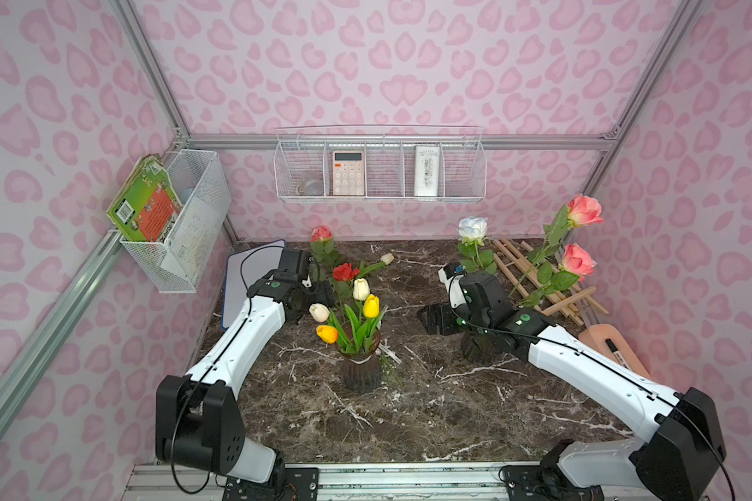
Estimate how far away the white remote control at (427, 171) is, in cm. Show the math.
Real size: about 13.5 cm
Edges: (427, 145), (427, 197)
Apparent size = 197 - 145 = 52 px
Focal length: about 340 px
Distance = focal length * real size / apparent size = 340 * 13.5 / 52 = 88.3 cm
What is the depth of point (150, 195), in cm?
73.8
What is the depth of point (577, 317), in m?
1.01
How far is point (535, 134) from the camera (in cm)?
97.7
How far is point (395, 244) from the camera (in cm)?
122.1
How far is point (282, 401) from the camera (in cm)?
87.3
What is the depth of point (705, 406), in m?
0.42
